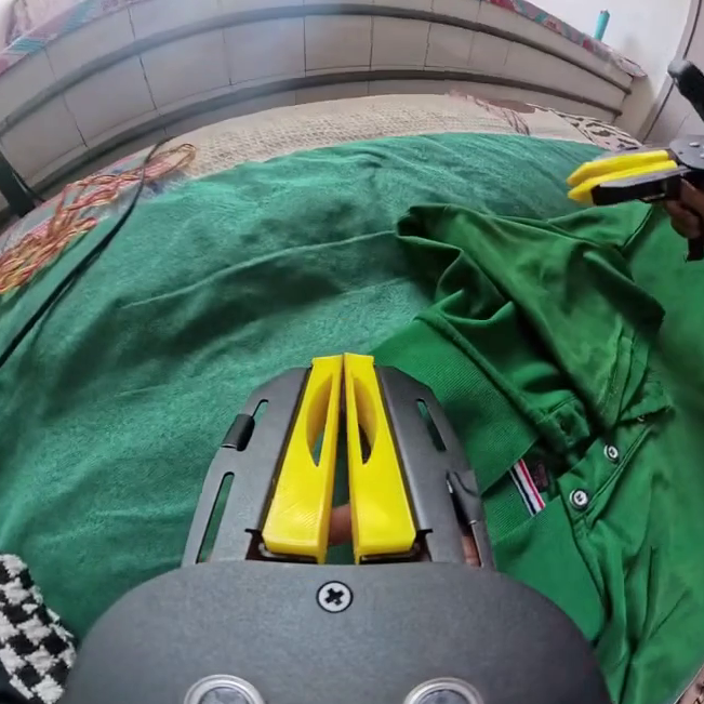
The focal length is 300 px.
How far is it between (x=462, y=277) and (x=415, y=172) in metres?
0.184

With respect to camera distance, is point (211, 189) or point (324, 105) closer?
point (211, 189)

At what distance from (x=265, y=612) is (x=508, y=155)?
1.834ft

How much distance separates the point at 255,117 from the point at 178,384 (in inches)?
20.62

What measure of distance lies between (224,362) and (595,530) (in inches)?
12.29

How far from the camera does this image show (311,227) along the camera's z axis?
28.1 cm

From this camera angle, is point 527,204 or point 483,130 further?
point 483,130

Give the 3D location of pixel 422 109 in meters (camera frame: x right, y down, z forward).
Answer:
(0.146, -0.500, 0.506)

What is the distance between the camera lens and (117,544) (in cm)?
15.9

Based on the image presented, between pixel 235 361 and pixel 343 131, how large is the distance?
1.427 ft

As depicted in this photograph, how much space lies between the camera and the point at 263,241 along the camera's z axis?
0.268 metres

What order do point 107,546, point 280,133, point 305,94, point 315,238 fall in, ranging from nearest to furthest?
point 107,546
point 315,238
point 280,133
point 305,94

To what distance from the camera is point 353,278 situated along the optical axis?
28.1 centimetres

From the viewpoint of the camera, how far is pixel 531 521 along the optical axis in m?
0.166

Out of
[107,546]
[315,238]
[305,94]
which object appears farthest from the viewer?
[305,94]

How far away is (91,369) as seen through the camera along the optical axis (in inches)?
8.69

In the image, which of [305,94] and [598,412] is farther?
[305,94]

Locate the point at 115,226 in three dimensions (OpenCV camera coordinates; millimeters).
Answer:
(-286, -156, 285)

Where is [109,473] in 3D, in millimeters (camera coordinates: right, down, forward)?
(-194, 95, 185)

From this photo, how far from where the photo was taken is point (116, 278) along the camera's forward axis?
0.247m

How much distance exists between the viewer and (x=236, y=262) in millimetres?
259

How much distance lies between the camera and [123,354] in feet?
0.752

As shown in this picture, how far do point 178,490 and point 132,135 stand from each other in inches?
43.08
